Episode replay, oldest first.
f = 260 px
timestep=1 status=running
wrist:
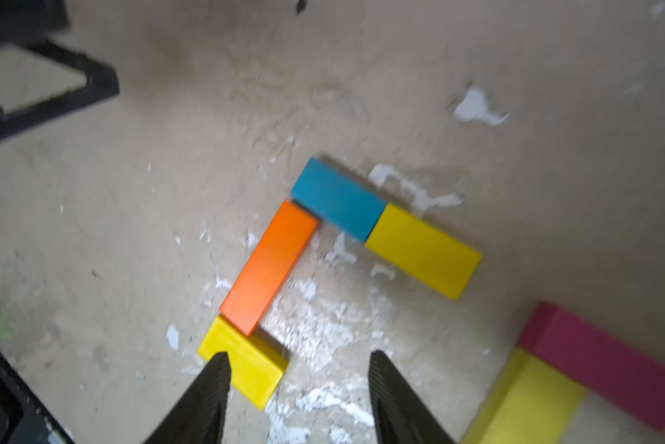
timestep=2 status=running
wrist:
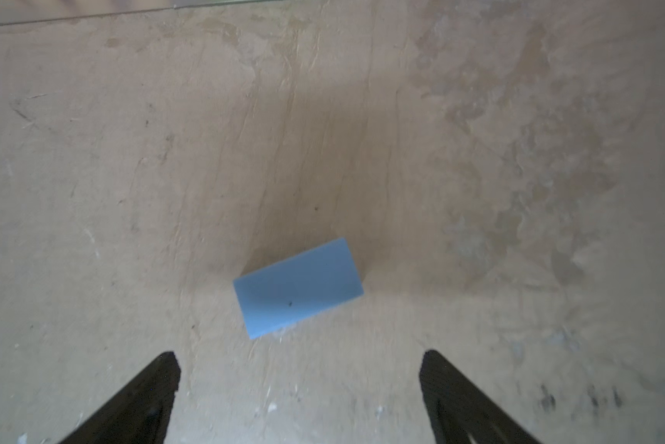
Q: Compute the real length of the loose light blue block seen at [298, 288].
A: 0.060 meters
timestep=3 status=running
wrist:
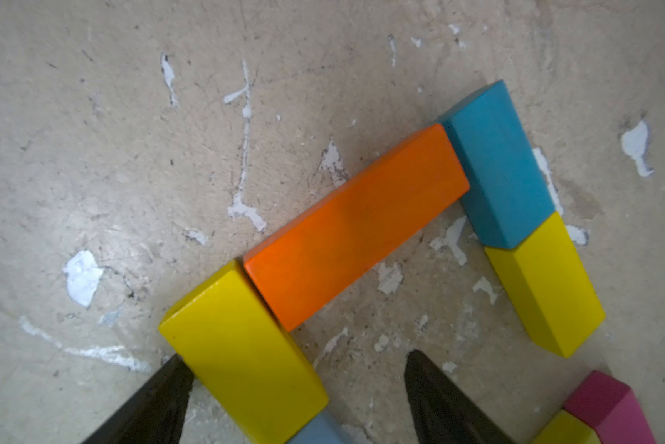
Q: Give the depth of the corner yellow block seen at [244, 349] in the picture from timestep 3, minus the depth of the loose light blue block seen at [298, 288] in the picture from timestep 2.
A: -0.041 meters
